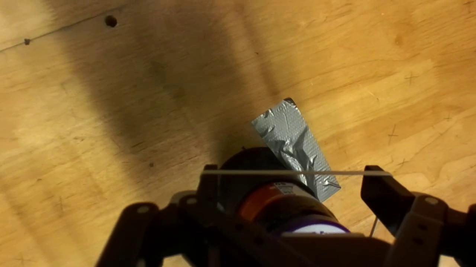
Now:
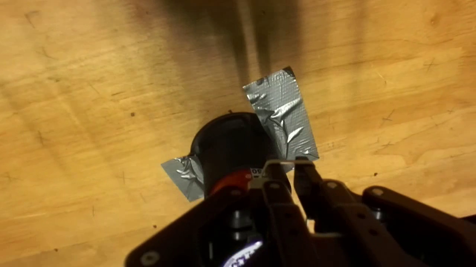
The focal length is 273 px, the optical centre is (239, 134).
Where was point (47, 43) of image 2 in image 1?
[76, 105]
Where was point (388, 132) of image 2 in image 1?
[399, 149]
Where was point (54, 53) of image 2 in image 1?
[81, 114]
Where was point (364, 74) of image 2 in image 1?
[357, 94]
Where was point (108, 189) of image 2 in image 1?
hidden
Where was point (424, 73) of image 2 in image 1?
[408, 86]
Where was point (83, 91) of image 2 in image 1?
[105, 147]
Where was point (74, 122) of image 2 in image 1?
[95, 181]
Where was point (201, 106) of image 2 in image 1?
[216, 146]
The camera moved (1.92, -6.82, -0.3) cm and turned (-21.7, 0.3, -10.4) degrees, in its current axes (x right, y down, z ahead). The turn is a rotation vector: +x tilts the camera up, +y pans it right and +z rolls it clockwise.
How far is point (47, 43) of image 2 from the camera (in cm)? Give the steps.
Match in image 1: (76, 105)
Lens distortion: small
Without the rotation = (76, 105) rotated by (21.7, -0.3, 10.4) degrees = (69, -45)
Parallax in y = -45 − 43 = -88 px
Pixels from centre = -45 − 134 = -179 px
Depth = (focal length × move down − pixels from centre × move ahead) / parallax = (273 × (-6.82) − (-179) × (-0.3)) / (-88) = (-1861.86 − 53.7) / (-88) = -1915.56 / (-88) = 21.8 cm
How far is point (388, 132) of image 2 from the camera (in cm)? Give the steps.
Match in image 1: (399, 149)
Lens distortion: small
Without the rotation = (399, 149) rotated by (21.7, -0.3, 10.4) degrees = (406, 74)
Parallax in y = 74 − 132 = -58 px
Pixels from centre = 74 − 134 = -60 px
Depth = (focal length × move down − pixels from centre × move ahead) / parallax = (273 × (-6.82) − (-60) × (-0.3)) / (-58) = (-1861.86 − 18) / (-58) = -1879.86 / (-58) = 32.4 cm
